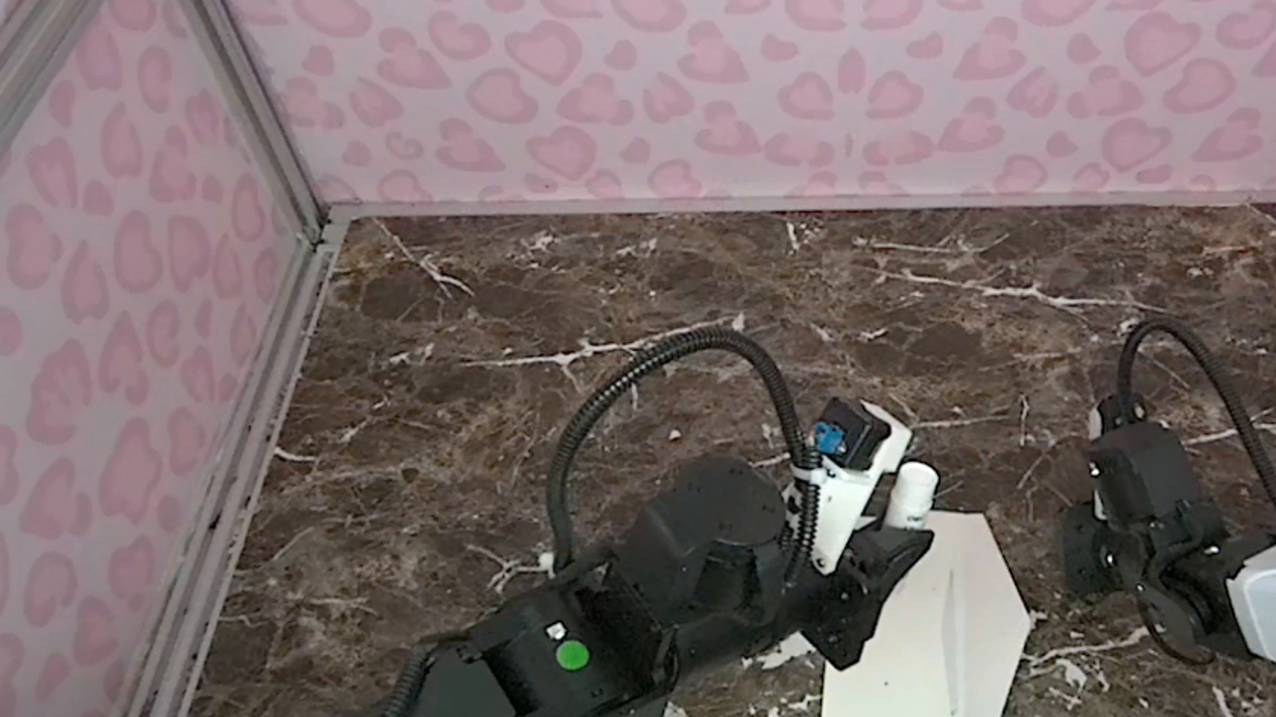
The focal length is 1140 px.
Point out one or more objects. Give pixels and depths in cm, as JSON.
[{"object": "cream white envelope", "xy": [930, 681], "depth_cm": 89.5}, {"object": "white glue stick", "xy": [916, 489], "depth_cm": 69.0}]
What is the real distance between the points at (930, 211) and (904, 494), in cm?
58.5
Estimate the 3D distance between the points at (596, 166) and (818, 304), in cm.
29.6
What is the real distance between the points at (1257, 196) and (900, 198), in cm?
39.7
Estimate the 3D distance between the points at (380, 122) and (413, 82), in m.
0.073
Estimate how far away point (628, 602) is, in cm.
55.9
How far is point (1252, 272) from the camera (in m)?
1.174
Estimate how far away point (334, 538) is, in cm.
98.6
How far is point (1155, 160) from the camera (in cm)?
123.6
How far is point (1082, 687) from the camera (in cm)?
89.5
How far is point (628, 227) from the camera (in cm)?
122.0
